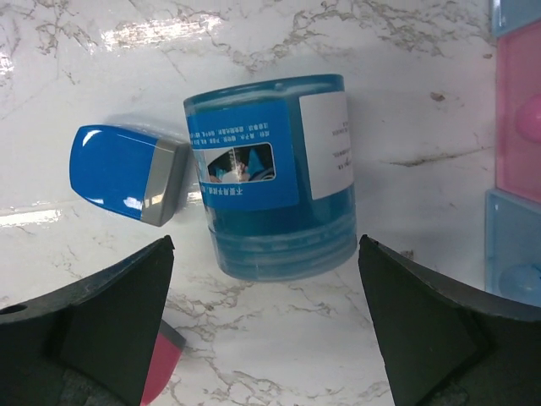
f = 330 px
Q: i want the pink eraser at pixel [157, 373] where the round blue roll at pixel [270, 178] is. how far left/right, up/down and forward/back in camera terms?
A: 0.060 m right, 0.099 m up, 0.063 m back.
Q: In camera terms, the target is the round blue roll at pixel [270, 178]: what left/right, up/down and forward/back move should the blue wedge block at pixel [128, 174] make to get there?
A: 0.068 m right, 0.006 m down, 0.046 m back.
